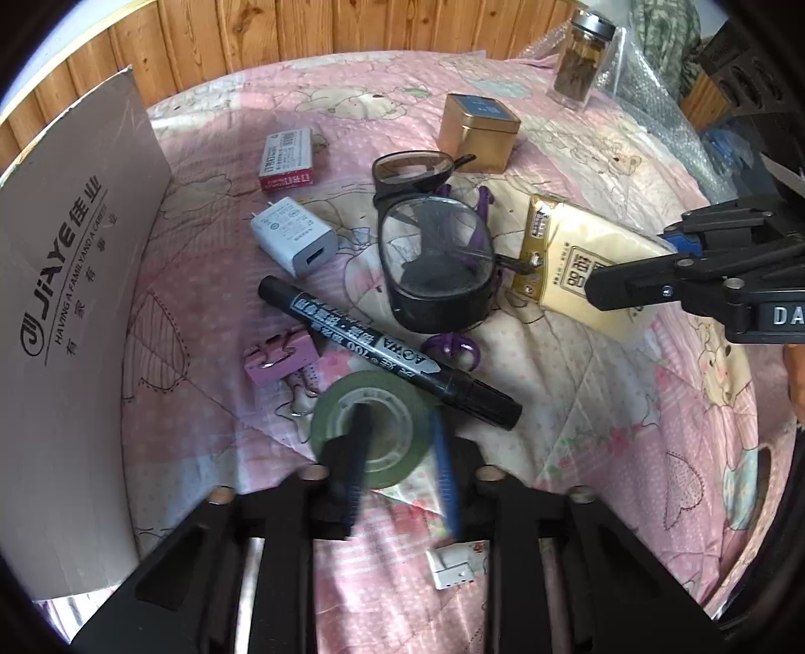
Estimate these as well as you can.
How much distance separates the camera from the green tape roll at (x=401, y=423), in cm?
11.2cm
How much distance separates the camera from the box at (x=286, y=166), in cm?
17.4cm
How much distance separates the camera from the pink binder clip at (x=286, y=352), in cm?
13.0cm
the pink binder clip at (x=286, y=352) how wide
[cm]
1.8cm
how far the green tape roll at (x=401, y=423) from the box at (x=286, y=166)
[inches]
6.8in
